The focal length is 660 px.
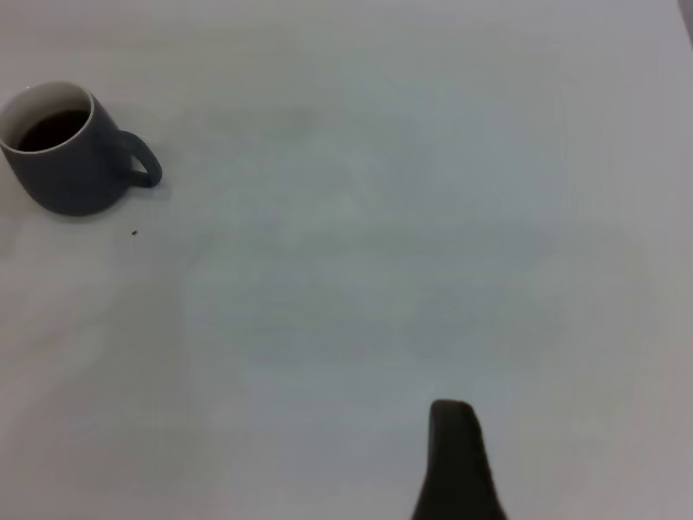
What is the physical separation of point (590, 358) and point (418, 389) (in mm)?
135

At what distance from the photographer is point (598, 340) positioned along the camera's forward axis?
515 millimetres

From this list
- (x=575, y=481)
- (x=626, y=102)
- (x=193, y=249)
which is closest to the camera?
(x=575, y=481)

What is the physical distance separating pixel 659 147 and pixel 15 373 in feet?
1.92

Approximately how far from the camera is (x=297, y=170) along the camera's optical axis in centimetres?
60.9

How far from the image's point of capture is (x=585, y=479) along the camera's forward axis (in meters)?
0.46

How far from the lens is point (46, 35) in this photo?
28.02 inches

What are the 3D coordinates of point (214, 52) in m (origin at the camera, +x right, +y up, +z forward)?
(-0.131, 0.222, 0.690)

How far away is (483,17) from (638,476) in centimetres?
47.5

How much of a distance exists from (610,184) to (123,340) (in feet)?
1.43

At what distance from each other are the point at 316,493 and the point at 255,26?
487 mm

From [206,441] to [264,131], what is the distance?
0.30 metres

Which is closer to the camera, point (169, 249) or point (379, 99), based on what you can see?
point (169, 249)

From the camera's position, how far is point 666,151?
604 mm

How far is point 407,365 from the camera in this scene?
1.675 ft

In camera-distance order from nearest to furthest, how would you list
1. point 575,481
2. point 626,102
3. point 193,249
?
point 575,481 → point 193,249 → point 626,102

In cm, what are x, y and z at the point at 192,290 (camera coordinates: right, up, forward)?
(-12.4, -2.1, 55.1)

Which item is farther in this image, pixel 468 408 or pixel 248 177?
pixel 248 177

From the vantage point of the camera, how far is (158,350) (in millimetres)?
525

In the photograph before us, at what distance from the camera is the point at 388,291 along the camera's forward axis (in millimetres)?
543

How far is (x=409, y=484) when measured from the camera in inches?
18.35

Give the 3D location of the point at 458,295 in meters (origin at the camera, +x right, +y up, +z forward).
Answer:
(0.097, -0.024, 0.539)

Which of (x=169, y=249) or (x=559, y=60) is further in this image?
(x=559, y=60)
